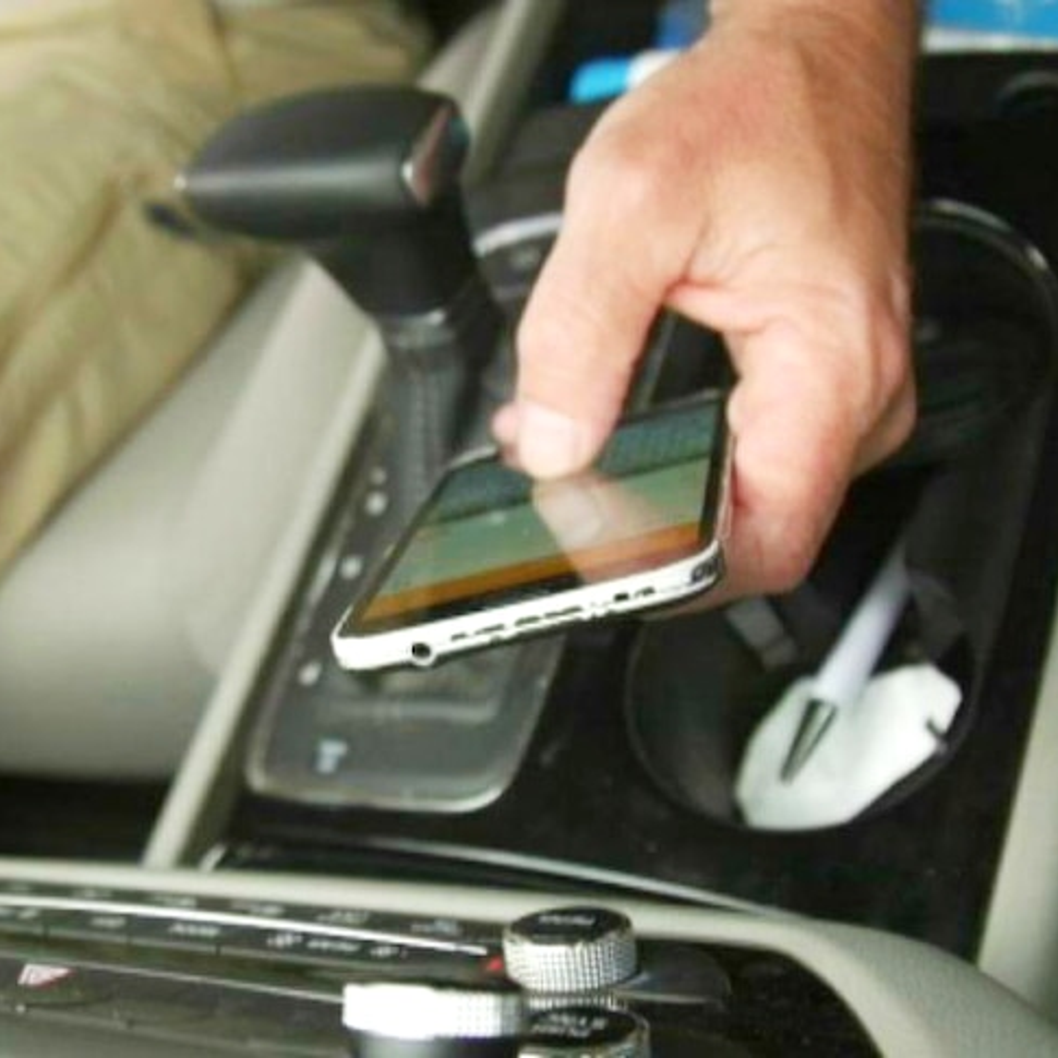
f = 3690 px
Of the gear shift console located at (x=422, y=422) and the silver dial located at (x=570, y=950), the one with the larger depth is the gear shift console.
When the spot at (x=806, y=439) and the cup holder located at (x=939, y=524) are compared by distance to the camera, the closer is the spot at (x=806, y=439).
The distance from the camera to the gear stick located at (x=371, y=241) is 93.3cm.
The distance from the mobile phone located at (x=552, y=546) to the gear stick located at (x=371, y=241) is 14.5cm.
